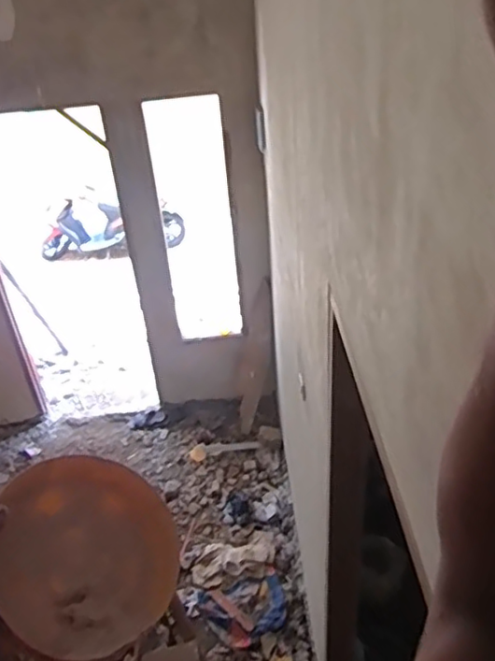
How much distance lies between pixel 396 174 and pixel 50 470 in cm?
51.8

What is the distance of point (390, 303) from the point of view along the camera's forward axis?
2.808 feet

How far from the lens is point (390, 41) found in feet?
2.429

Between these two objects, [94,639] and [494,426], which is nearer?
[494,426]

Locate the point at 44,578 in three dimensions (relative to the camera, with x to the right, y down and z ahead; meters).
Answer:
(-0.179, 0.218, 0.531)

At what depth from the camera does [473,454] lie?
27.6 cm

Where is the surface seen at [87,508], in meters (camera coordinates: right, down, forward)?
(-0.151, 0.167, 0.568)

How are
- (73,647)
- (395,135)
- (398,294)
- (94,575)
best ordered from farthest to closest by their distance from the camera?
(398,294), (395,135), (94,575), (73,647)

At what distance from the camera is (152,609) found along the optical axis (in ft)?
1.744

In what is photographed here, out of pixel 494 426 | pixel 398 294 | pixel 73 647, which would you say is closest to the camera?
pixel 494 426

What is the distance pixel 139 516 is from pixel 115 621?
0.305 feet

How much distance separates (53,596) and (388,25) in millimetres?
731

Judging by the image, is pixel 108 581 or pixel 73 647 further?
pixel 108 581

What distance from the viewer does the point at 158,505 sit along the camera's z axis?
0.582 metres

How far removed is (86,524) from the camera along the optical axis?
0.563 meters

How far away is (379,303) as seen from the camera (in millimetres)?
897

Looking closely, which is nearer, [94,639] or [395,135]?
[94,639]

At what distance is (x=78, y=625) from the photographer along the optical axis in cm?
51.1

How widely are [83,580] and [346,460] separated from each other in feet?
4.115

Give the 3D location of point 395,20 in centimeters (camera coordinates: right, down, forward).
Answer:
(17.8, -37.3, 72.4)

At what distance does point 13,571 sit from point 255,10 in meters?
2.587

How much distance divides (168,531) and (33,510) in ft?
0.413

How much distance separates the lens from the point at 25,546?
21.14 inches
